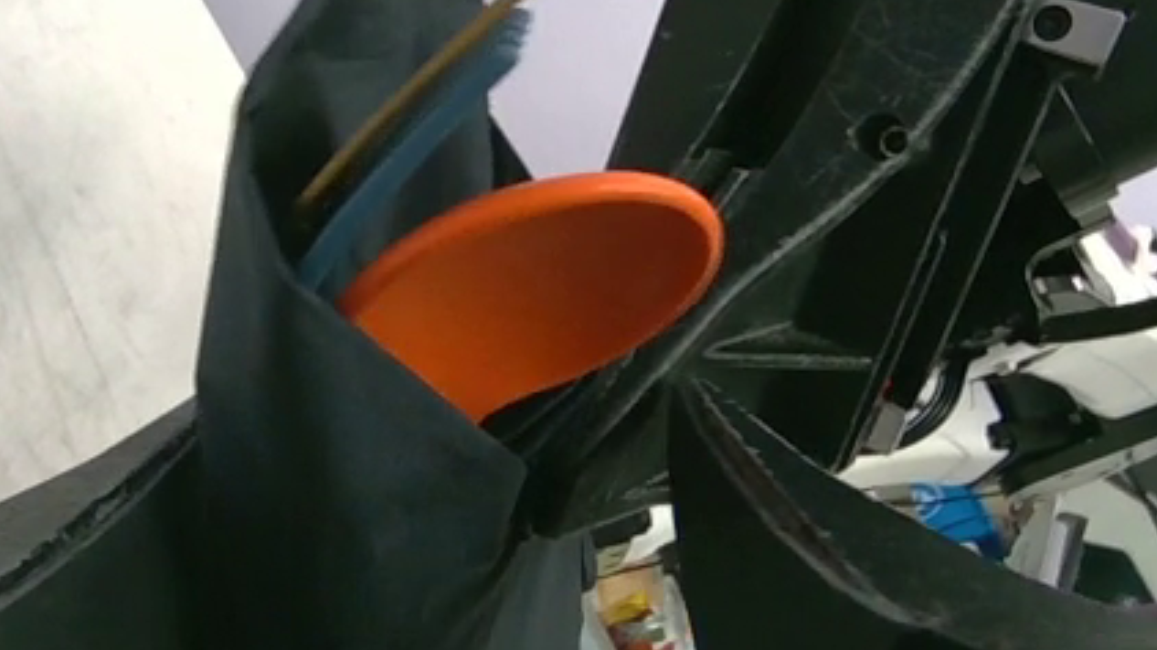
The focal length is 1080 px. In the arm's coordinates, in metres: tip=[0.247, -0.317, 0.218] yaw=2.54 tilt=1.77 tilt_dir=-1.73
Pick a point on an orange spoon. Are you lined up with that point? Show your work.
Orange spoon: pixel (544, 281)
Where the gripper would land if it went straight down: (468, 396)
Gap right in the picture ≈ -0.026 m, after correcting for the viewing angle (in raw pixels, the point is right of the landing spot)
Gap up in the picture ≈ -0.037 m, after correcting for the viewing angle (in raw pixels, the point is above the landing spot)
Picture right, in the arm's axes = (cos(yaw), sin(yaw)) = (cos(2.54), sin(2.54)) = (-0.824, 0.566)
Picture up, in the arm's axes = (-sin(yaw), cos(yaw)) = (-0.566, -0.824)
Move = gap right × picture right + gap up × picture up = -0.026 × (-0.824, 0.566) + (-0.037) × (-0.566, -0.824) = (0.042, 0.016) m
Target = tip + move = (0.247, -0.317) + (0.042, 0.016) = (0.289, -0.301) m
Distance to move = √(0.042² + 0.016²) = 0.045 m
Lined up (within 0.02 m)? 0.045 ≥ 0.02, so no
